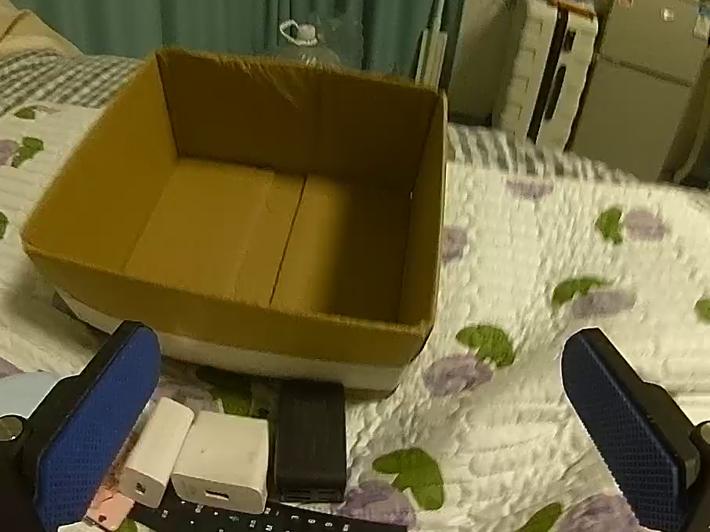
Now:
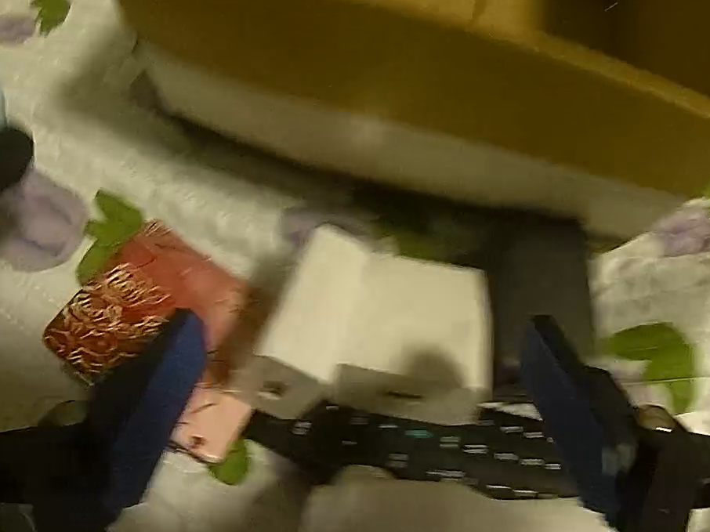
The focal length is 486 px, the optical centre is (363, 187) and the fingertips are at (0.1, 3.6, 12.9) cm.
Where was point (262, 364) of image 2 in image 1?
[131, 474]
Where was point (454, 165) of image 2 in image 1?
[245, 359]
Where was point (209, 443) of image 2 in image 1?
[110, 519]
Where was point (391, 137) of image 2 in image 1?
[200, 346]
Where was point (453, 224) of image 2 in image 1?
[263, 388]
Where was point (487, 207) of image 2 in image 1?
[280, 377]
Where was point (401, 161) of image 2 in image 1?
[211, 357]
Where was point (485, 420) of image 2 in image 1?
[274, 511]
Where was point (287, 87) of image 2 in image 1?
[135, 319]
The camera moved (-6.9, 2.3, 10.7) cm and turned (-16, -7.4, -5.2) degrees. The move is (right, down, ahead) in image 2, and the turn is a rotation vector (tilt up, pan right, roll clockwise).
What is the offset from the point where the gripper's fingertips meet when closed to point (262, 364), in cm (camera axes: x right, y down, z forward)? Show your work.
Match in image 1: (131, 474)
Lens distortion: too large to triangulate
Depth by eye: about 12.1 cm
Right of the camera: about -2.7 cm
Down from the camera: about 4.7 cm
Offset = (right, down, depth) - fingertips = (-2.7, 4.7, 12.1) - (0.1, 3.6, 12.9) = (-2.8, 1.1, -0.8) cm
Would the fingertips close on that exact spot? maybe
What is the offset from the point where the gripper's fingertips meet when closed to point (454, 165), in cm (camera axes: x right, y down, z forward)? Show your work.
Match in image 1: (245, 359)
Lens distortion: too large to triangulate
Depth by eye: about 16.1 cm
Right of the camera = (x - centre x) * depth / focal length = (454 - 363) * 16.1 / 486 = 3.0 cm
Down from the camera = (y - centre y) * depth / focal length = (165 - 187) * 16.1 / 486 = -0.7 cm
Offset = (right, down, depth) - fingertips = (3.0, -0.7, 16.1) - (0.1, 3.6, 12.9) = (2.9, -4.3, 3.2) cm
Would the fingertips close on that exact spot? no
